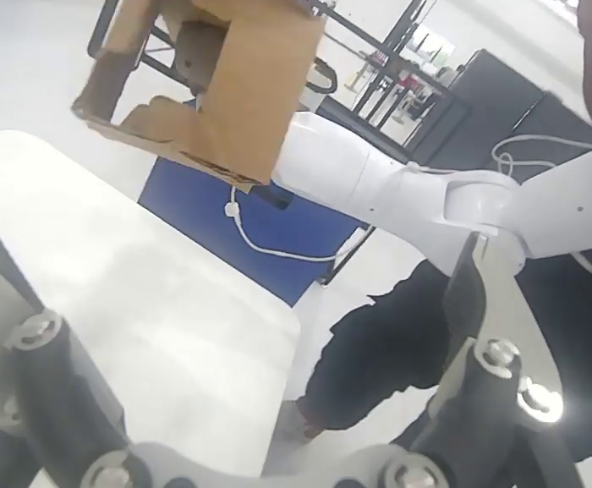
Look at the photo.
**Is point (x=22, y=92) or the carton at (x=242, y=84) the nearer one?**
carton at (x=242, y=84)

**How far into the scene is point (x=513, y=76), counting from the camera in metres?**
3.868

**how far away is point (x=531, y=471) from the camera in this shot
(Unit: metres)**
0.079

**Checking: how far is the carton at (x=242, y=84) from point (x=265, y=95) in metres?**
0.011

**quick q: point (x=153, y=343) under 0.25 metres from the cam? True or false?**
False

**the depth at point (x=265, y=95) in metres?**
0.171

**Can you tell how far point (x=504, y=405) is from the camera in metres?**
0.076

